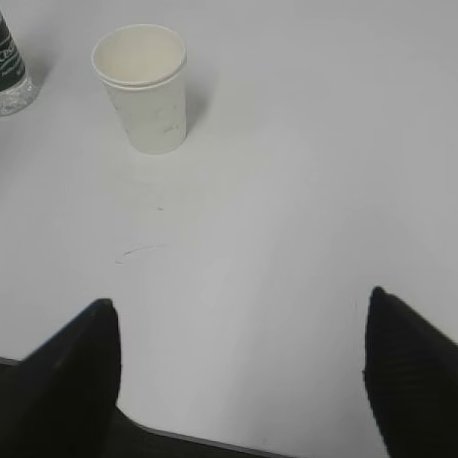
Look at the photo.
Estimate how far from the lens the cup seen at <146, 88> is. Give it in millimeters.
365 mm
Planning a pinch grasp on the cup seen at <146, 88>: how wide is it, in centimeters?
6.2 cm
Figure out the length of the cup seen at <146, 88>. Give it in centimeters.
10.3 cm
